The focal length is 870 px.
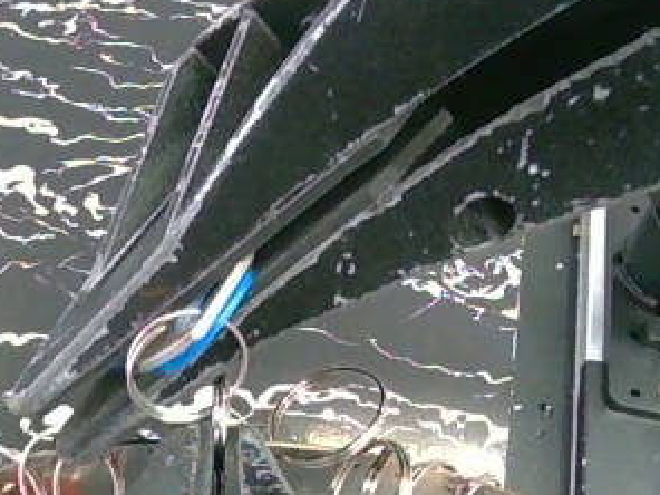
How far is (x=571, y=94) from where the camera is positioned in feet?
0.367

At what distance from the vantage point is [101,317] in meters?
0.131

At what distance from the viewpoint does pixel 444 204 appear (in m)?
0.124

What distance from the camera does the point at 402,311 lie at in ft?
1.797

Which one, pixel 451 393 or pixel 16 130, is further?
pixel 16 130

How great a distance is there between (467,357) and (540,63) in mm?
426

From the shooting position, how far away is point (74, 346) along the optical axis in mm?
133

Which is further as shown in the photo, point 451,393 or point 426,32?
point 451,393

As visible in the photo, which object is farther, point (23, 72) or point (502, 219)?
point (23, 72)

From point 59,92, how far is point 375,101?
573 mm

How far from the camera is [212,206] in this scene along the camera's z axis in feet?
0.409

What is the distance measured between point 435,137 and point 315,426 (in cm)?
38.4

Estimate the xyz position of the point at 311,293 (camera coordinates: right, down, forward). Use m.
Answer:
(-0.003, 0.007, 0.130)

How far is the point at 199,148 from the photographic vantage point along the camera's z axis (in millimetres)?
143

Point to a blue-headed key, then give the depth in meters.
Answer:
[188, 346], 0.130 meters

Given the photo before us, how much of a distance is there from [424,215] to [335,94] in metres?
0.021

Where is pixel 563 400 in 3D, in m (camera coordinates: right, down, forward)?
(0.138, 0.092, 0.529)

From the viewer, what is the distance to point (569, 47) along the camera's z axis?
116 mm
